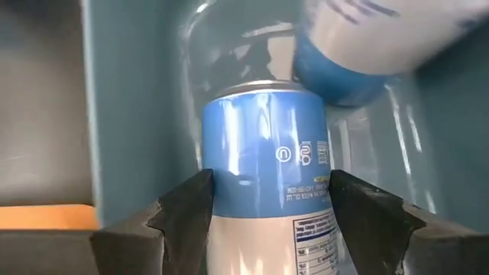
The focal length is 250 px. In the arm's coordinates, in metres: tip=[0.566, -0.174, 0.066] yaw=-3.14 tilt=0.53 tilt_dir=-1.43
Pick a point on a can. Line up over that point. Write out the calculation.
Can: pixel (272, 230)
Going straight down, the gripper lands at: (272, 180)
Error right in the picture ≈ 0.000 m
Error up in the picture ≈ -0.020 m
Picture right, in the arm's axes = (cos(yaw), sin(yaw)) = (cos(-3.14), sin(-3.14)) = (-1.000, -0.002)
Picture up, in the arm's axes = (-sin(yaw), cos(yaw)) = (0.002, -1.000)
Move = error right × picture right + error up × picture up = 0.000 × (-1.000, -0.002) + (-0.020) × (0.002, -1.000) = (0.000, 0.020) m
Goal = tip + move = (0.566, -0.174) + (0.000, 0.020) = (0.566, -0.154) m
Distance to move = √(0.000² + 0.020²) = 0.02000 m
Lined up before the move (within 0.02 m)? 0.02000 ≥ 0.02, so no
